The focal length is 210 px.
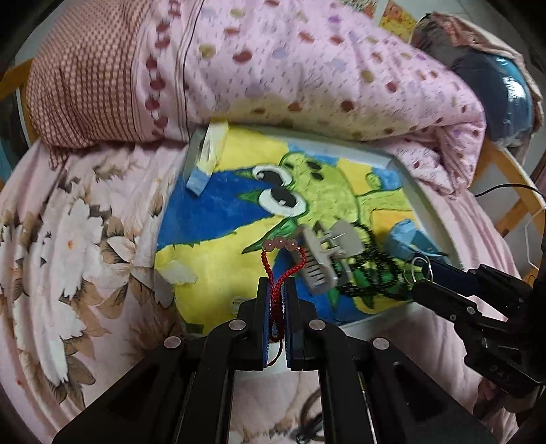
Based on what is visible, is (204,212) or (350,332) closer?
(350,332)

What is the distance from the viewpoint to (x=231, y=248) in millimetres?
188

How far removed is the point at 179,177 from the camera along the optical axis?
166mm

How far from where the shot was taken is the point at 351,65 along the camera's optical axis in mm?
184

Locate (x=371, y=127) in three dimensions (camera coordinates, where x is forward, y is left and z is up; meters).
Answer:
(0.259, -0.145, 0.152)

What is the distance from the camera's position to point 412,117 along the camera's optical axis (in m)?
0.230

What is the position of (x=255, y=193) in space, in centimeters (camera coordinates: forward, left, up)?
(23.3, 2.1, 4.1)

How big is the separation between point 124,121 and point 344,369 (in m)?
0.300

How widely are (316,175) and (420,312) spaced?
229 mm

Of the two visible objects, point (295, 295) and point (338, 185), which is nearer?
point (295, 295)

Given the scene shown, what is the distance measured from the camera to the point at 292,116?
24.2 cm

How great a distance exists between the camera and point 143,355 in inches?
4.34

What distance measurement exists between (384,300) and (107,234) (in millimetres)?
287

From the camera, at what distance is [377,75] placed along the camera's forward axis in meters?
0.192

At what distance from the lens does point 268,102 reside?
0.209 m

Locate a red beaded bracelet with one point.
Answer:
(280, 269)

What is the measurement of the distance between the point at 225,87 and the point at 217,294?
0.205m

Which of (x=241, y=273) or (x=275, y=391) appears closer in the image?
(x=275, y=391)
